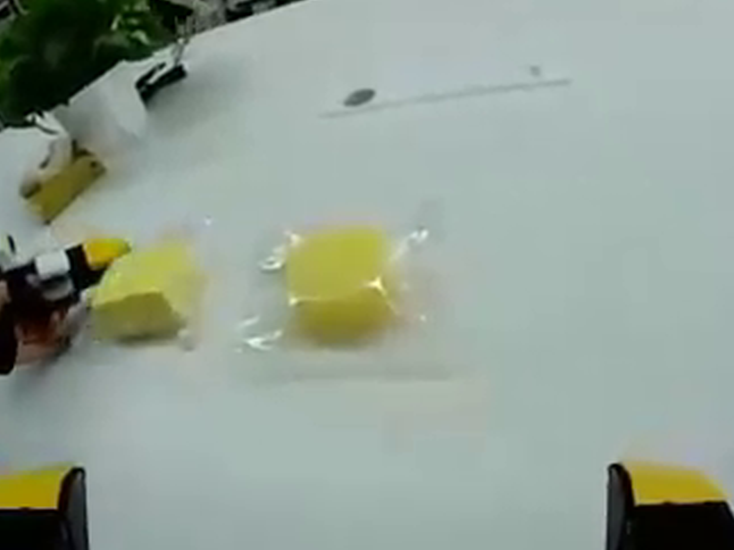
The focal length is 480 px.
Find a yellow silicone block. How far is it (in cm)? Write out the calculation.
Position in the image: (337, 269)
Opposite edges: (334, 229), (346, 342)
Span in the image = sqrt((346 - 334)^2 + (342 - 229)^2) = 114 px
Real span: about 8.1 cm
Depth = focal length * real span / span in the image = 480 * 8.1 / 114 = 34.1 cm
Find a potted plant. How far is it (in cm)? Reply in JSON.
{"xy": [96, 21], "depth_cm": 60.2}
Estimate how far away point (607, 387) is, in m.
0.241
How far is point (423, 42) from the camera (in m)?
0.637
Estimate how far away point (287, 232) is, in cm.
42.9
